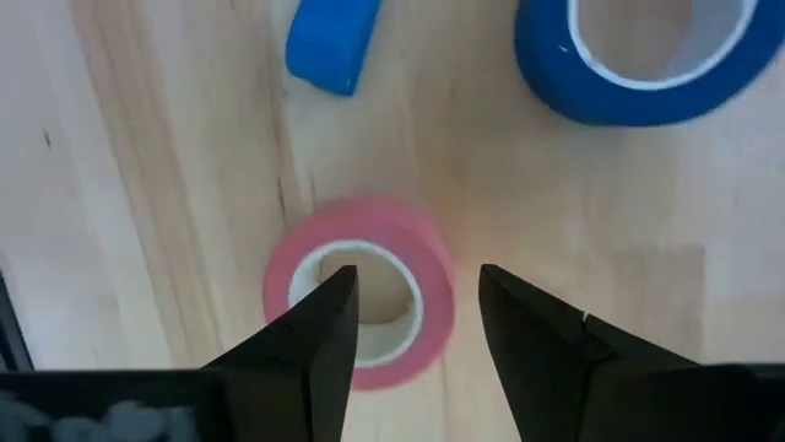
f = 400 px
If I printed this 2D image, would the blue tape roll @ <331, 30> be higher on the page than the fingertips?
yes
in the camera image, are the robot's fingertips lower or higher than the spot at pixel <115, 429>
higher
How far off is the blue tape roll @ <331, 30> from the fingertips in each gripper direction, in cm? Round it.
left: 3 cm, up: 7 cm and forward: 3 cm
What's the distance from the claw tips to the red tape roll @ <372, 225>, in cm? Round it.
about 3 cm
